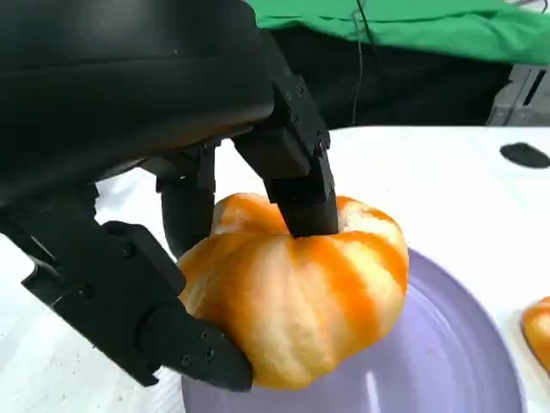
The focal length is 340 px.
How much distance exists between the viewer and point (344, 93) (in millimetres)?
629

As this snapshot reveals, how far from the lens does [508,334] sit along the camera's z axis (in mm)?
238

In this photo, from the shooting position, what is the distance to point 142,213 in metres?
0.332

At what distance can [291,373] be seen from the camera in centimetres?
11.6

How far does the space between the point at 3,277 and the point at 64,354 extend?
0.332ft

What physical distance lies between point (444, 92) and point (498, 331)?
0.532 metres

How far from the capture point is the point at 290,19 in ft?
1.837

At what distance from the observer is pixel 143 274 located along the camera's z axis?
8.5 cm

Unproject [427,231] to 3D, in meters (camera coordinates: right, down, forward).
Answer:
(0.140, 0.022, 0.319)

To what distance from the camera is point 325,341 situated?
0.116 meters

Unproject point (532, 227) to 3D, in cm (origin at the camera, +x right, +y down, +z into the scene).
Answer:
(24.6, 1.9, 32.6)

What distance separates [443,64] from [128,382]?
0.656 m

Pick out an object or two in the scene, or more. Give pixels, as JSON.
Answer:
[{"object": "bread", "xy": [296, 288]}]

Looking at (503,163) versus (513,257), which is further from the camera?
(503,163)

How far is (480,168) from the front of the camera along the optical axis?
0.403 meters

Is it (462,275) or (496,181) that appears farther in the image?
(496,181)

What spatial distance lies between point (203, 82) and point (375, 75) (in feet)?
1.997

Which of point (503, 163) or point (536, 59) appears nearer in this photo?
point (503, 163)
